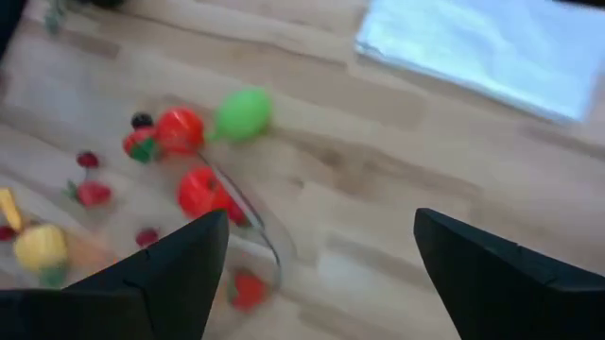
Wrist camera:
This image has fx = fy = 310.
Along the gripper's forward direction, how far do the fingertips have left to the small red strawberry at <249, 291>? Roughly is fine. 18 centimetres.
In the wrist view, how should the gripper be shifted to sit in line with the small red strawberry at <249, 291>? Roughly is fine. 7 centimetres left / 20 centimetres down.
If you want to line up with the green fruit at <244, 110>, is it a left or a right move? Left.
In gripper-forward terms, how far away is the green fruit at <244, 110> from the tips? Roughly is fine. 24 centimetres.
